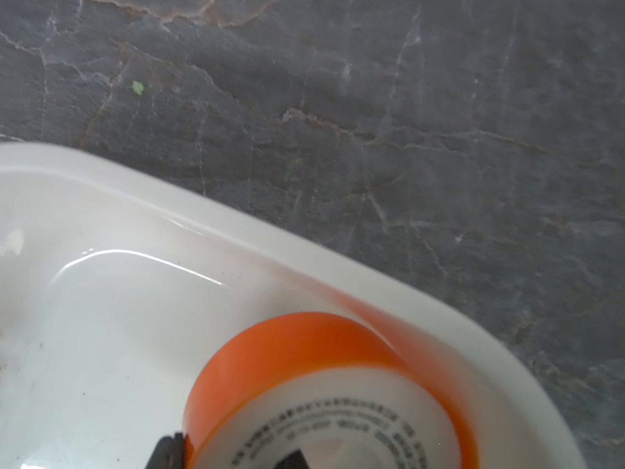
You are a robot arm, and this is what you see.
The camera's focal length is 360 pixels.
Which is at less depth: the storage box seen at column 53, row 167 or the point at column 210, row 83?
storage box seen at column 53, row 167

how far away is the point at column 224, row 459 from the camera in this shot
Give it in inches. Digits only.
2.8

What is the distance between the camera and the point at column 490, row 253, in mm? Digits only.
147

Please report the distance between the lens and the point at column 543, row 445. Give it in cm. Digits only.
7.5

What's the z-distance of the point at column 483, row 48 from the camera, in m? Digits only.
0.152

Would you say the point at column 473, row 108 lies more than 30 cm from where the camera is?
No.

